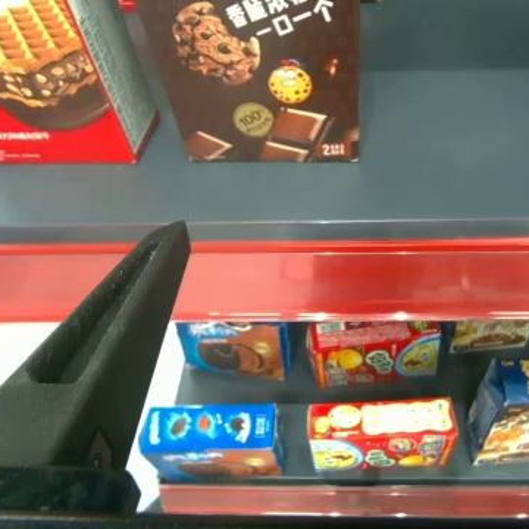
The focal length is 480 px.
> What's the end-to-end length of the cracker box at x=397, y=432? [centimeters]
14.1
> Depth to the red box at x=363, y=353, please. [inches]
20.7
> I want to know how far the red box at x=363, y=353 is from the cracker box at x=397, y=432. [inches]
3.9
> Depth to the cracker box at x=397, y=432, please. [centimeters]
45.4
